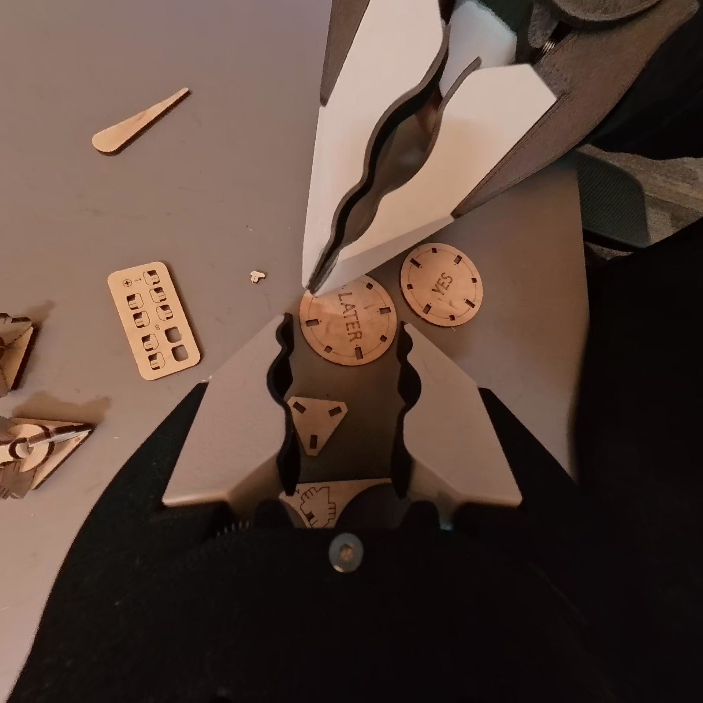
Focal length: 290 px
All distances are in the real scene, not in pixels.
How far from the spot at pixel x=665, y=500 is the spot at pixel x=440, y=37?
202 mm.

Which sits further from the lens, the spot at pixel x=96, y=58 or the spot at pixel x=440, y=37?
The spot at pixel x=96, y=58.

Am I right that the spot at pixel x=9, y=598 is closer to the camera than the spot at pixel x=71, y=17, or not? Write 1 for yes and 0 for no.
1

Less than 56 mm from the camera: is that where the spot at pixel x=317, y=259 is? Write 1 for yes and 0 for no.
0

quick q: the spot at pixel x=665, y=500 under 55 mm from the cam? Write 1 for yes and 0 for no.
0

Now find how far the spot at pixel x=317, y=259 is from the spot at pixel x=96, y=58.
175 mm.

How far away from the viewer does the spot at pixel x=11, y=0 sit?
153 mm.

